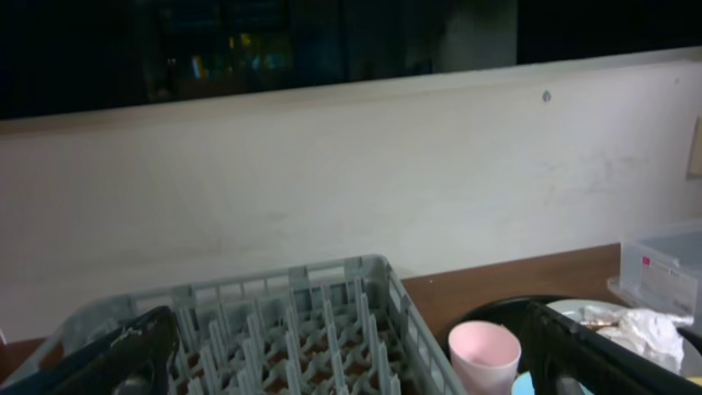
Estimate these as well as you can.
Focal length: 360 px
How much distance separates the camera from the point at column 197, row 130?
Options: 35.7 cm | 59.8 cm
59.8 cm
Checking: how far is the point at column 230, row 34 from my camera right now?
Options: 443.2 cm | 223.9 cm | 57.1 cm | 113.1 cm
57.1 cm
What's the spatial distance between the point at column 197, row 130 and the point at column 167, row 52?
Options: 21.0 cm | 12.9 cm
12.9 cm
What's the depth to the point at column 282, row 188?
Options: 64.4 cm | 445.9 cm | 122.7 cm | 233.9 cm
64.4 cm
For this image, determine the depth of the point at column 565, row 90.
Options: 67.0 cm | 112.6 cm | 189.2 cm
67.0 cm
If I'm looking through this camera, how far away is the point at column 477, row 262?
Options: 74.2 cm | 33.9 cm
74.2 cm
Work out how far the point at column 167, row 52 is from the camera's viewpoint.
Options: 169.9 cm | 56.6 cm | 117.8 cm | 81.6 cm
56.6 cm
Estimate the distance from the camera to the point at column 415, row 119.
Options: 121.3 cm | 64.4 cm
64.4 cm
